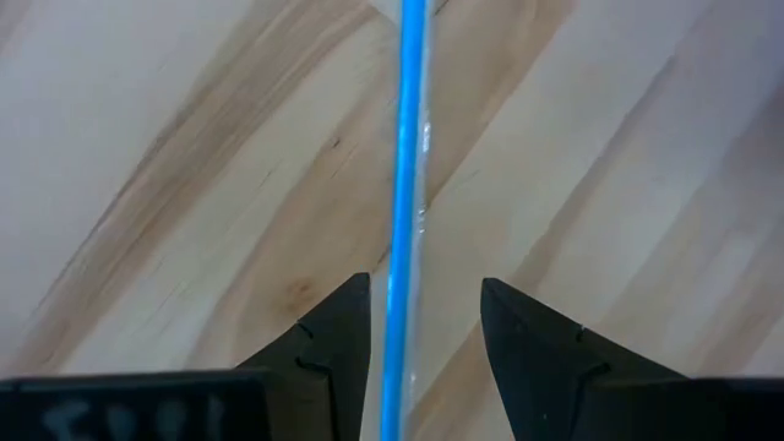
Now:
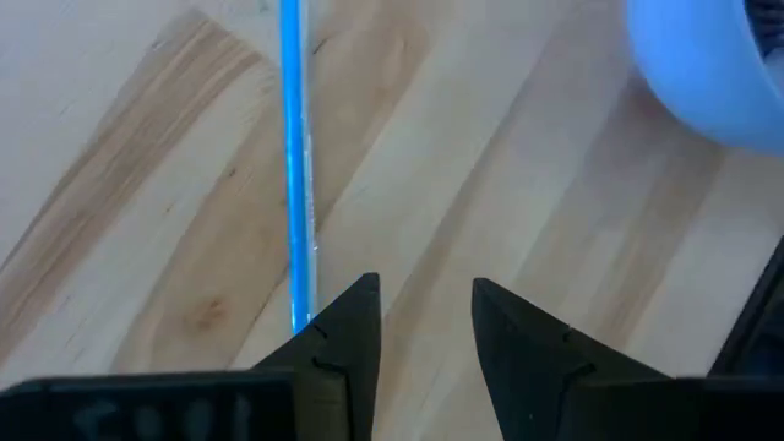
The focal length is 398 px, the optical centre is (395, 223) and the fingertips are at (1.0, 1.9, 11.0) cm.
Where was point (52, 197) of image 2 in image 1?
[148, 157]
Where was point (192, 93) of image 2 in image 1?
[304, 47]
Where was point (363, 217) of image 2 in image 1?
[473, 201]
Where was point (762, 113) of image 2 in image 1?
out of view
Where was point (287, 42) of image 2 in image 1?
[408, 1]
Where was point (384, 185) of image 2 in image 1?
[499, 168]
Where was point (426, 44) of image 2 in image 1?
[561, 11]
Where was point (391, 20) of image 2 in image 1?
out of view
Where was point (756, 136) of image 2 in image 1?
out of view
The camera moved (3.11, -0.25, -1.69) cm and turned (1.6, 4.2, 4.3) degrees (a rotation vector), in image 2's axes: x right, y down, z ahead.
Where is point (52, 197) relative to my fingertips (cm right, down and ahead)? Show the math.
Same point in image 1: (148, 157)
Lens distortion: too large to triangulate
Estimated depth ≈ 13.8 cm
Right of the camera ≈ -12.1 cm
Down from the camera ≈ -0.9 cm
Offset = (right, down, depth) − fingertips = (-12.1, -0.9, 13.8) − (1.0, 1.9, 11.0) = (-13.1, -2.8, 2.8) cm
Would closing now pinch that exact spot? no
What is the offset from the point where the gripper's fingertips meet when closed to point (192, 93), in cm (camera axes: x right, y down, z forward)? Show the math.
Same point in image 1: (304, 47)
Lens distortion: small
With the camera's turn undone = (304, 47) rotated by (-1.6, -4.2, -4.3) degrees = (261, 65)
Parallax in x = 261 − 192 = 69 px
Pixels from centre = 261 − 395 = -134 px
Depth = (focal length × move right − pixels from centre × move ahead) / parallax = (398 × 3.11 − (-134) × (-1.69)) / 69 = (1237.78 − 226.46) / 69 = 1011.32 / 69 = 14.7 cm
Right of the camera = (x − centre x) × depth / focal length = (192 − 395) × 14.7 / 398 = -7.5 cm
Down from the camera = (y − centre y) × depth / focal length = (93 − 223) × 14.7 / 398 = -4.8 cm
Offset = (right, down, depth) − fingertips = (-7.5, -4.8, 14.7) − (1.0, 1.9, 11.0) = (-8.5, -6.7, 3.7) cm
Would closing now pinch that exact spot? no
